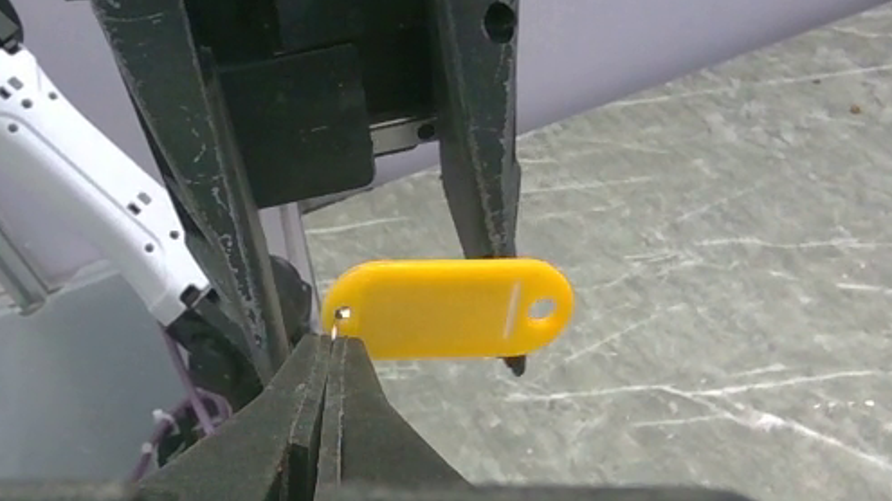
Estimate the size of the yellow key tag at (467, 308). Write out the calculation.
True size ~ 4.8 cm
Endpoints: (325, 311), (571, 306)
Size in the image = sqrt((571 - 325)**2 + (311 - 306)**2) = 246 px
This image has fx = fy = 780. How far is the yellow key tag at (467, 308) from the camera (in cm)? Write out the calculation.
Distance from the camera = focal length * true size / size in the image = 780 * 4.8 / 246 = 15.2 cm
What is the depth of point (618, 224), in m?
0.660
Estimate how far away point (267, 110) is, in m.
0.214
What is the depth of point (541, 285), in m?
0.148
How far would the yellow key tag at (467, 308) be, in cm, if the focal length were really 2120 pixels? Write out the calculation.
Distance from the camera = focal length * true size / size in the image = 2120 * 4.8 / 246 = 41.4 cm
